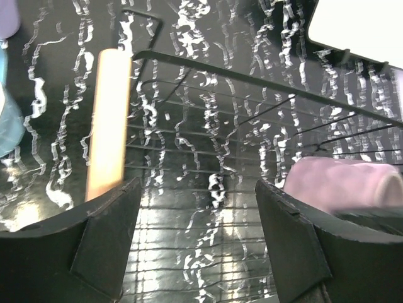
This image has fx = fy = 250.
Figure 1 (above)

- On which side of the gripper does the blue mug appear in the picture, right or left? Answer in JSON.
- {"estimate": "left"}
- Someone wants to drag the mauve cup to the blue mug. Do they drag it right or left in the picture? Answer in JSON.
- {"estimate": "left"}
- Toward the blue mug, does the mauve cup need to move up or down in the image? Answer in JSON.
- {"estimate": "up"}
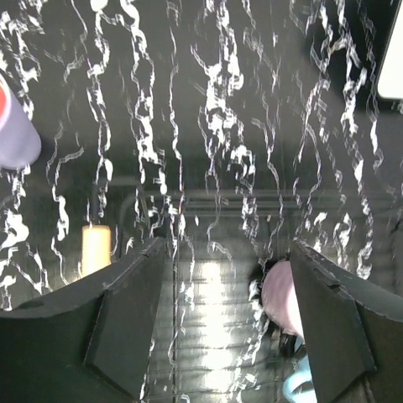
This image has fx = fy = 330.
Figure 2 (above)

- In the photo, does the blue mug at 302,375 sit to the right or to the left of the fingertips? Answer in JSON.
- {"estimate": "right"}
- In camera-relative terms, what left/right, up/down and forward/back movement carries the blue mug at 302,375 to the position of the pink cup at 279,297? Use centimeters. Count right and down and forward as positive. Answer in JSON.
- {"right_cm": -2.9, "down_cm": -9.8, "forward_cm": -1.6}
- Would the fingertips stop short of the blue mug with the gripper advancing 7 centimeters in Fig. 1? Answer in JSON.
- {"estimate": true}
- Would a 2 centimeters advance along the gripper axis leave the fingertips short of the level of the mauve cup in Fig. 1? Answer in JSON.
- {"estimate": true}
